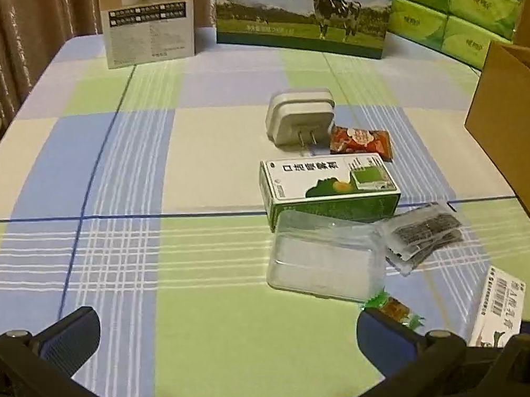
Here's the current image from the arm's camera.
How far from the camera would you say the red snack packet at (x=346, y=140) is? I need it in millimeters. Answer in a sentence. Answer: It's 388 mm away.
Is the white plug adapter at (x=299, y=117)'s width under 40 mm? True or false? Answer: False.
Let me know the depth of the white plug adapter at (x=299, y=117). I need it in millimeters. Tell me briefly. Answer: Looks like 360 mm.
